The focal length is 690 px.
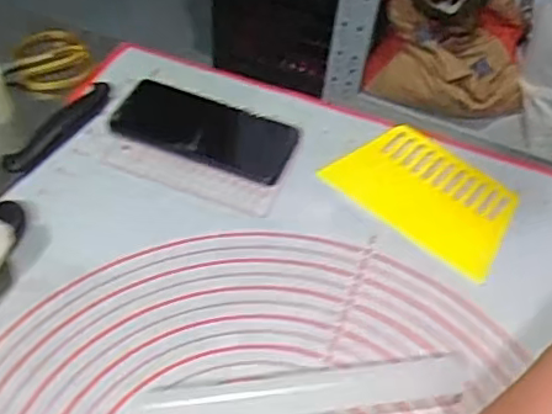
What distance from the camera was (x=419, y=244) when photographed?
56.6 cm

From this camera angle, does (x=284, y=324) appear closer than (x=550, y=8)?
Yes

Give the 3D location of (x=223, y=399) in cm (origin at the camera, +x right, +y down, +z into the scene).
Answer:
(-3.5, 12.7, 45.7)

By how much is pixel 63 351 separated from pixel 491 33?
1402mm

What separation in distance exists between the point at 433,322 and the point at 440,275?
43 mm

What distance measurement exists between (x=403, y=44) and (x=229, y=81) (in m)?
0.94

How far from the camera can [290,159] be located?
61.8cm

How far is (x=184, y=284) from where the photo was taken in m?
0.53

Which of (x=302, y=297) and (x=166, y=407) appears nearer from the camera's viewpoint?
(x=166, y=407)

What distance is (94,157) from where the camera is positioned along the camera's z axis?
23.69 inches

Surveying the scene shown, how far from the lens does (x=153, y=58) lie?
683 mm

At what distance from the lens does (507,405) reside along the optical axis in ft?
1.14

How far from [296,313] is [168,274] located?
0.337 ft

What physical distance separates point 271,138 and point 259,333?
19.6cm

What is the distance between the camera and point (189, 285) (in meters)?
0.53

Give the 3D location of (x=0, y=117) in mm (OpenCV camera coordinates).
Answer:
(-241, -78, 602)

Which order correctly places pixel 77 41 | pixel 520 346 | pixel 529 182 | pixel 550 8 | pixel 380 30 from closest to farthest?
pixel 520 346 → pixel 529 182 → pixel 77 41 → pixel 550 8 → pixel 380 30

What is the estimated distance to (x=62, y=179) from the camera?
1.920ft

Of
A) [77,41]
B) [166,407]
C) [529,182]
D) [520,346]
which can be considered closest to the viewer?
[166,407]

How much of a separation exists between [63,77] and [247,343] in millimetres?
336

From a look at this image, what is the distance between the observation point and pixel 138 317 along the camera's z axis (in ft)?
1.67

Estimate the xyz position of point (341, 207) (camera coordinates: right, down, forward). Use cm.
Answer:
(5.5, 0.1, 58.5)

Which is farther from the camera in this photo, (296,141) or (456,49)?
(456,49)
